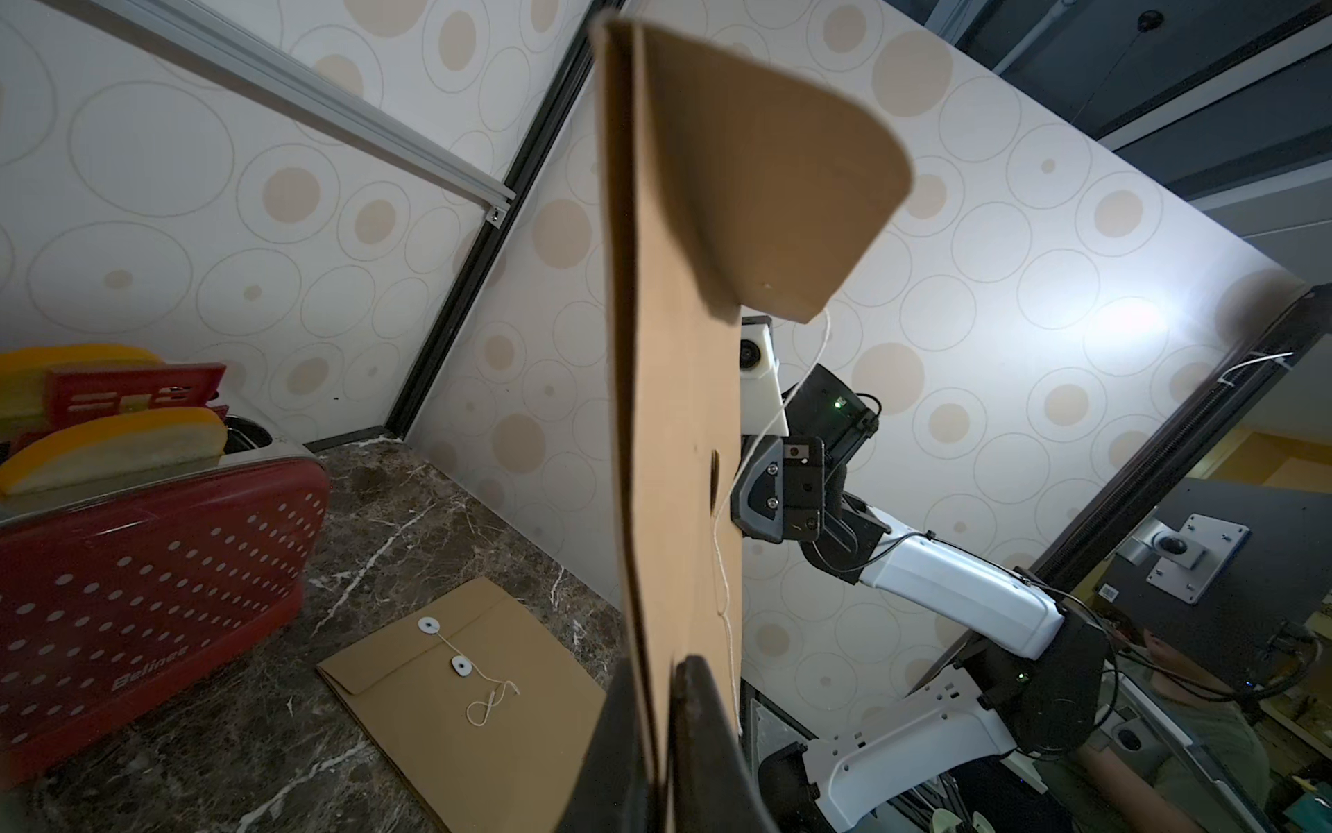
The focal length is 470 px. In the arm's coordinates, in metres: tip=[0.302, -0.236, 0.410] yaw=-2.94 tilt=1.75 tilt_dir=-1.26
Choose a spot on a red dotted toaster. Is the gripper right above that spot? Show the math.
Red dotted toaster: at (150, 565)
Spot straight below the gripper: below the image
Gap right in the image ≈ -0.225 m
Gap up in the image ≈ 0.180 m
Image right, in the arm's axes = (cos(yaw), sin(yaw)) = (cos(-2.94), sin(-2.94)) = (-0.980, -0.200)
Image up, in the arm's axes = (-sin(yaw), cos(yaw)) = (0.200, -0.980)
Move = gap right × image right + gap up × image up = -0.225 × (-0.980, -0.200) + 0.180 × (0.200, -0.980) = (0.257, -0.131) m
New position = tip + move = (0.302, -0.236) + (0.257, -0.131) = (0.559, -0.367) m
Distance to move = √(0.257² + (-0.131)²) = 0.288 m
Lined up (within 0.02 m)? 0.288 ≥ 0.02, so no
